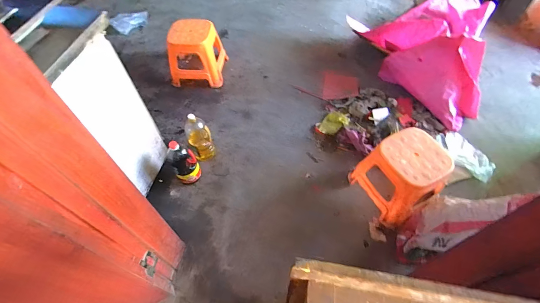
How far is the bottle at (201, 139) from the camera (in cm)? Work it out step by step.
Endpoints: (191, 113), (204, 160)
Real span ~ 24.3 cm
Apparent span = sqrt((204 - 191)**2 + (160 - 113)**2) = 49 px
Focal length ~ 290 px
Depth = focal length * real span / apparent span = 290 * 24.3 / 49 = 143.8 cm
